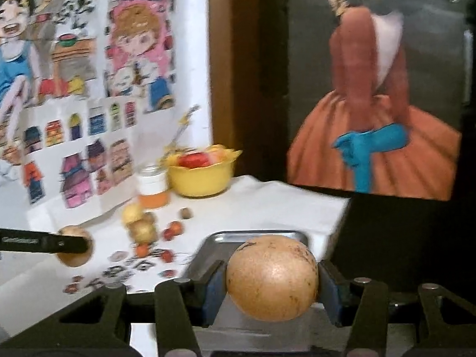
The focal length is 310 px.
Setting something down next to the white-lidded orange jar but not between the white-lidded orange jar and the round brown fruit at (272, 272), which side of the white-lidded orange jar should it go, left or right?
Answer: left
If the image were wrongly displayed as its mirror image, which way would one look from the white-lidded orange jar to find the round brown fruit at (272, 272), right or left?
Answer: left
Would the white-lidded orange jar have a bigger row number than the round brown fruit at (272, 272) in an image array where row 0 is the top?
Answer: no
